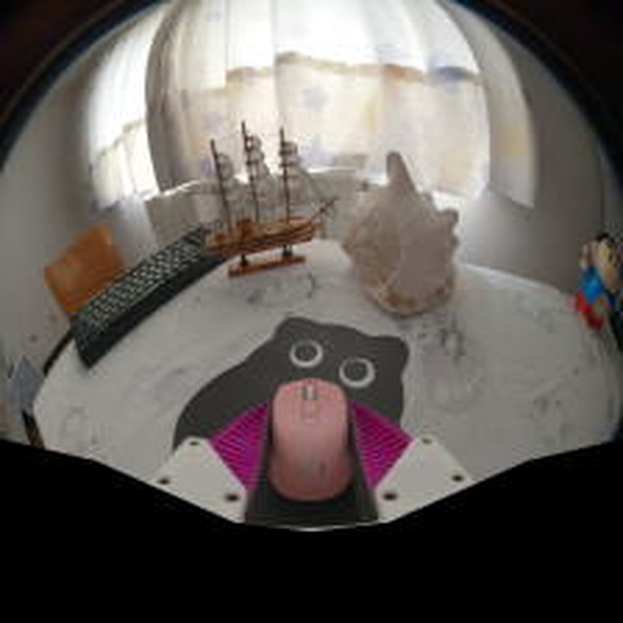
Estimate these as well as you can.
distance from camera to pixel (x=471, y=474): 14.0 cm
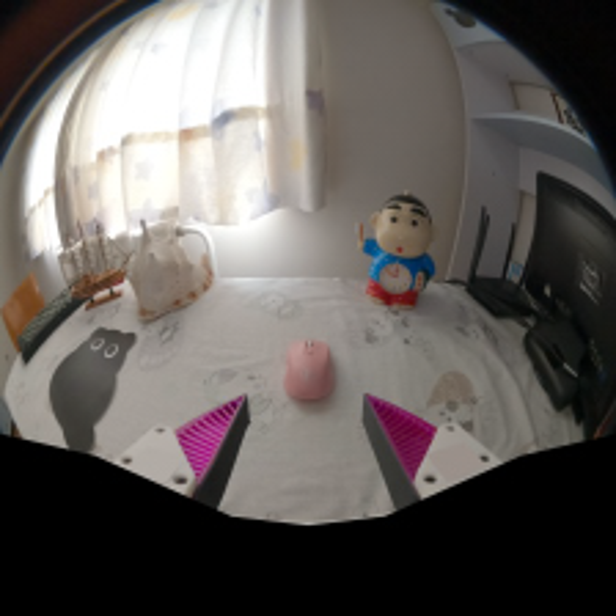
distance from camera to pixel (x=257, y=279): 57.3 cm
